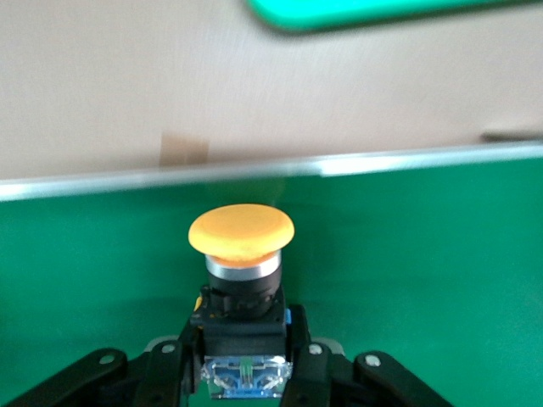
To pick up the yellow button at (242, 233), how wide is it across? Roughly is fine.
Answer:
4 cm
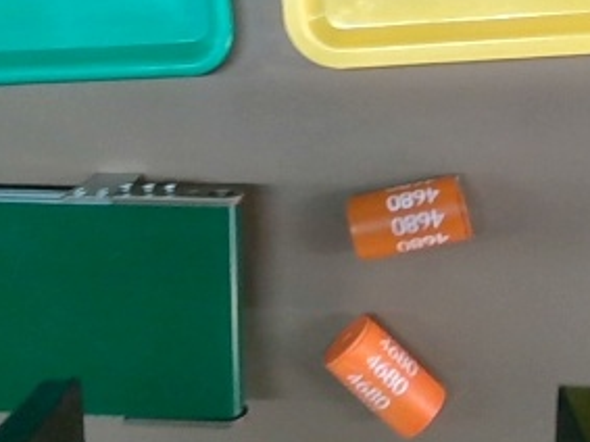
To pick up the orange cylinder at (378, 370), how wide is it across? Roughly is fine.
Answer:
5 cm
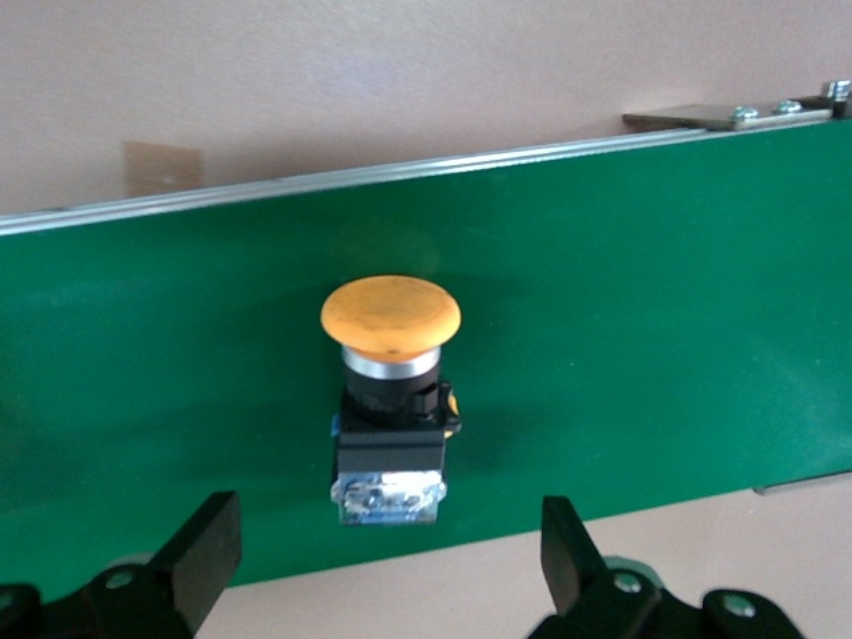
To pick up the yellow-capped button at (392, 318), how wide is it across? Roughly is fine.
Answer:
4 cm
